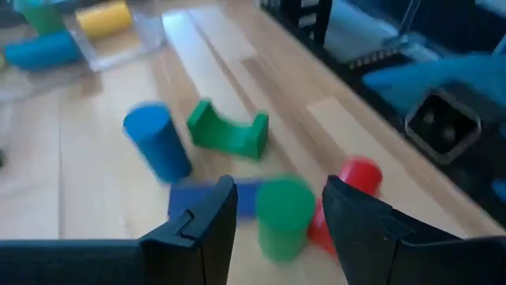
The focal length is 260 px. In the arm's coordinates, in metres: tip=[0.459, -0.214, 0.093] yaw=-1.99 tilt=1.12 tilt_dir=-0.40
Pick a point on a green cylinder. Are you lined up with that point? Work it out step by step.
Green cylinder: pixel (281, 214)
Spot straight below the gripper: (278, 210)
Gap right in the image ≈ 0.001 m
Gap up in the image ≈ -0.002 m
Image right, in the arm's axes = (cos(yaw), sin(yaw)) = (cos(-1.99), sin(-1.99)) = (-0.407, -0.913)
Image up, in the arm's axes = (-sin(yaw), cos(yaw)) = (0.913, -0.407)
Move = gap right · image right + gap up · image up = 0.001 · (-0.407, -0.913) + (-0.002) · (0.913, -0.407) = (-0.002, 0.000) m
Goal = tip + move = (0.459, -0.214) + (-0.002, 0.000) = (0.457, -0.214) m
Distance to move = √((-0.002)² + 0.000²) = 0.002 m
Lined up (within 0.02 m)? 0.002 < 0.02, so yes
